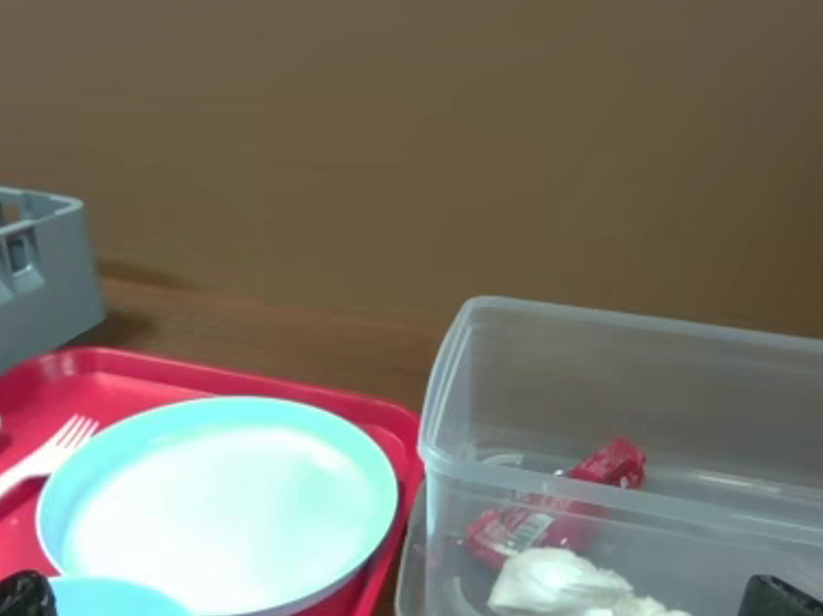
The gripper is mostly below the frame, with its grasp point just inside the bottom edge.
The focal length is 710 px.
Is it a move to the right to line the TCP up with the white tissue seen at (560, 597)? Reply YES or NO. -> YES.
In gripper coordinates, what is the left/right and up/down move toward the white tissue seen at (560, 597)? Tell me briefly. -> You'd move 68 mm right and 147 mm down.
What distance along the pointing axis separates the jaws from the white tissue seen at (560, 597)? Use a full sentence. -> The white tissue seen at (560, 597) lies ahead of the gripper tips, along the gripper axis, by 154 mm.
